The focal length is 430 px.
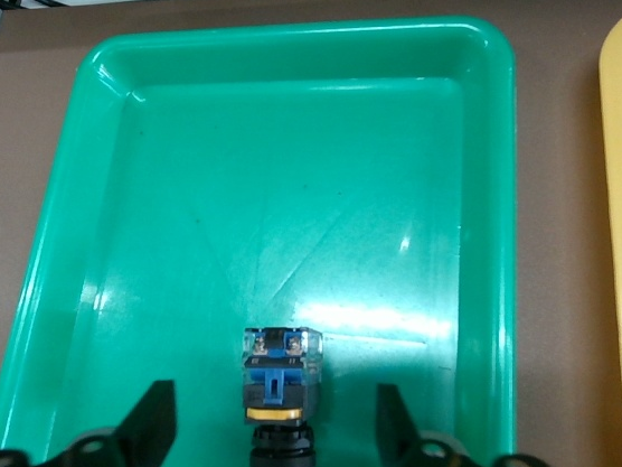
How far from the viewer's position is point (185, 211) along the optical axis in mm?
254

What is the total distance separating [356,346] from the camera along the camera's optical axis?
0.216 m

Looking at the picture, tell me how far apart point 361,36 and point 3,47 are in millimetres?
271

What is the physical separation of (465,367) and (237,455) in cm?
12.0

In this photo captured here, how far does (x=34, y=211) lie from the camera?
27.5 cm

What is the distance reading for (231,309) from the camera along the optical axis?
0.764ft

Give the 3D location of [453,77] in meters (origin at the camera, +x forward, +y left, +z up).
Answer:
(0.243, -0.080, 0.087)

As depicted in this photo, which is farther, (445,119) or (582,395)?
(445,119)

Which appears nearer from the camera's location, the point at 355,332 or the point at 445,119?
the point at 355,332

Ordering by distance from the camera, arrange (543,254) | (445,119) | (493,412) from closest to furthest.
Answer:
1. (493,412)
2. (543,254)
3. (445,119)

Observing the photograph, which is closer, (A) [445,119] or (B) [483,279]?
(B) [483,279]

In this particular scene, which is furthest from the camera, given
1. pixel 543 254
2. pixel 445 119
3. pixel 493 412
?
pixel 445 119

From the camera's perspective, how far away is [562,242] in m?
0.210

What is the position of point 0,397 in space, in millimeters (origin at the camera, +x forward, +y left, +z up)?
(218, 160, -84)

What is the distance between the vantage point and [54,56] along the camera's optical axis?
1.008 feet

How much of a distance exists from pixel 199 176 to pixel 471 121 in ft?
0.511

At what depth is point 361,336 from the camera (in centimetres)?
21.6

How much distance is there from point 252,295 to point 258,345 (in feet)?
0.146

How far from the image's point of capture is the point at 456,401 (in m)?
0.198

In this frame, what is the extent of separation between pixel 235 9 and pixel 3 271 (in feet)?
0.736

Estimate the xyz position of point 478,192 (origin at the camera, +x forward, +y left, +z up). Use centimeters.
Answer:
(21.5, -8.3, 2.0)

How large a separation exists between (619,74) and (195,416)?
0.263 meters

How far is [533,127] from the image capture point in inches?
9.00
